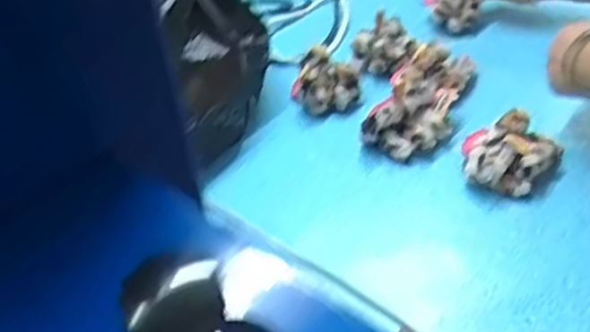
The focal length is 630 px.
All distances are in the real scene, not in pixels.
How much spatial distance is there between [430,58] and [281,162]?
0.763ft

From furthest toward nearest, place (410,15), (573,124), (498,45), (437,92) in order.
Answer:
(410,15)
(498,45)
(437,92)
(573,124)

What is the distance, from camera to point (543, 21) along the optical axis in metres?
0.84

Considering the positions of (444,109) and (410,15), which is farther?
(410,15)

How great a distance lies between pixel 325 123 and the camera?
0.76 m

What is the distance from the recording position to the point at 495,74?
0.78 metres

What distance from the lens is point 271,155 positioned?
726 millimetres

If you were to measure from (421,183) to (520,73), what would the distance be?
0.755 feet

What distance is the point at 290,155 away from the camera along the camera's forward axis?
725 millimetres

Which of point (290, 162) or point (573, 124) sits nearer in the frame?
point (573, 124)

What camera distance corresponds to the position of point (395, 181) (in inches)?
25.67

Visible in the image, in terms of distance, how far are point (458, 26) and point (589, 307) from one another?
1.584ft

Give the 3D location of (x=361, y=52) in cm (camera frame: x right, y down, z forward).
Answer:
(8.8, -14.9, 82.8)

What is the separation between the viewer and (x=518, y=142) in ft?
2.01

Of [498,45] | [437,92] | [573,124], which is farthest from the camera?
[498,45]

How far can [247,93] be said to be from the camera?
731mm

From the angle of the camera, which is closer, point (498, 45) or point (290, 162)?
point (290, 162)

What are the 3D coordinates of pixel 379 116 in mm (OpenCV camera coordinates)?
(92, -54, 684)

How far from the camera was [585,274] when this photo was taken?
0.51 meters

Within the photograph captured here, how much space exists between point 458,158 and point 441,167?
2.0 centimetres

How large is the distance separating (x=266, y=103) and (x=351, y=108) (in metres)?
0.11

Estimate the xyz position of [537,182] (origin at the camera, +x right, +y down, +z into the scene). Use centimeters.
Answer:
(23.1, 1.6, 60.2)

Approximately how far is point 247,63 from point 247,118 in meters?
0.07
